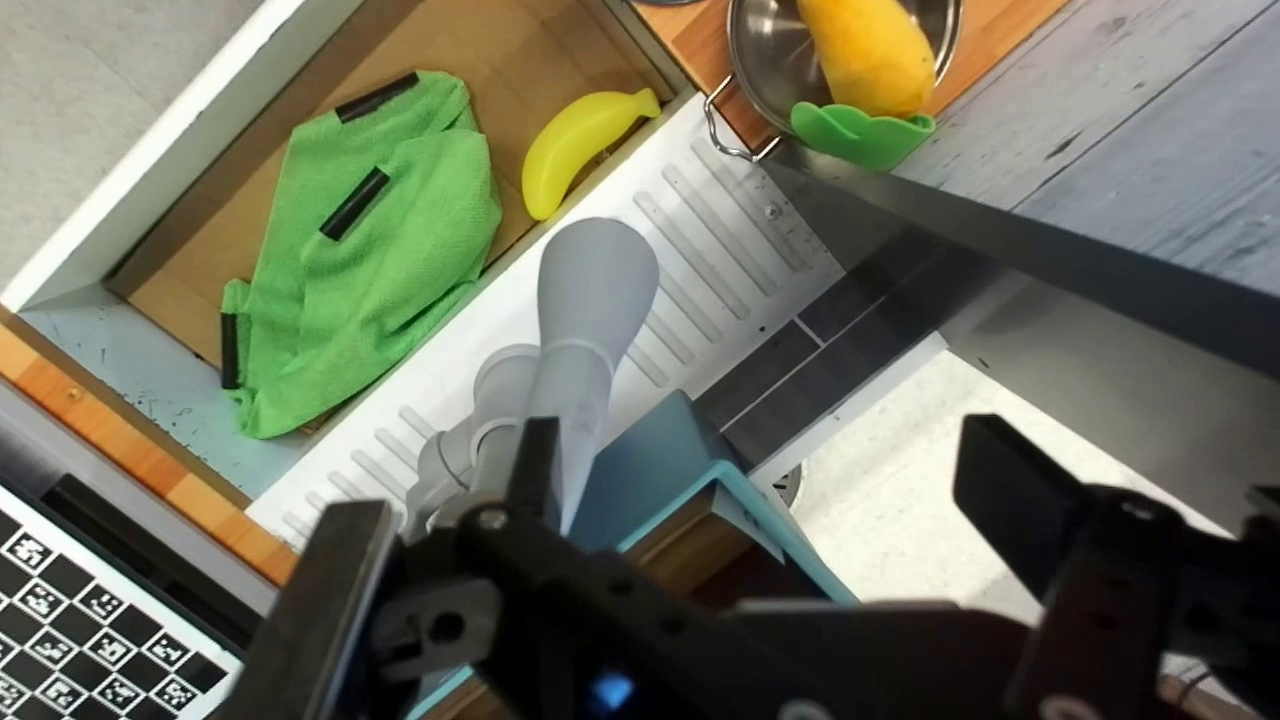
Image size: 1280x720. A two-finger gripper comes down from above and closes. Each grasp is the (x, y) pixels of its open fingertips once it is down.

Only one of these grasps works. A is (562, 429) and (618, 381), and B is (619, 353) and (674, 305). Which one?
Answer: A

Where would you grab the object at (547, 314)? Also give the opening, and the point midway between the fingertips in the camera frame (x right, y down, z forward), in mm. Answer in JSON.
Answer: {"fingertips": [[526, 463], [639, 344]], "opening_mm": 54, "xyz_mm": [-19, 14, 232]}

